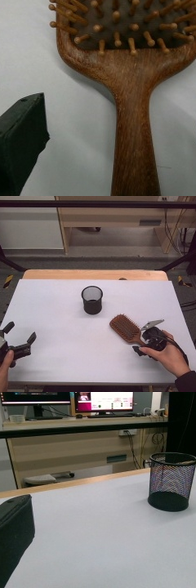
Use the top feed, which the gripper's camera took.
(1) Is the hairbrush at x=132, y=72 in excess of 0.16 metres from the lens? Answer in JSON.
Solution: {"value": false}
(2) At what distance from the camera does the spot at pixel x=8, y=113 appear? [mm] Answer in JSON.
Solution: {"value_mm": 75}
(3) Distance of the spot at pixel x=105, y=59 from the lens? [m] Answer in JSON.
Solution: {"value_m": 0.112}
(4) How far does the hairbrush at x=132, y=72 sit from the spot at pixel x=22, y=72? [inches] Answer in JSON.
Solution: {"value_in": 2.7}
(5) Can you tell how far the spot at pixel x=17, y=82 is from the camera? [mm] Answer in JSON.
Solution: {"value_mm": 129}
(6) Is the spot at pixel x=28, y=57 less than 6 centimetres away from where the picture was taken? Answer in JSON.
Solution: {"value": false}
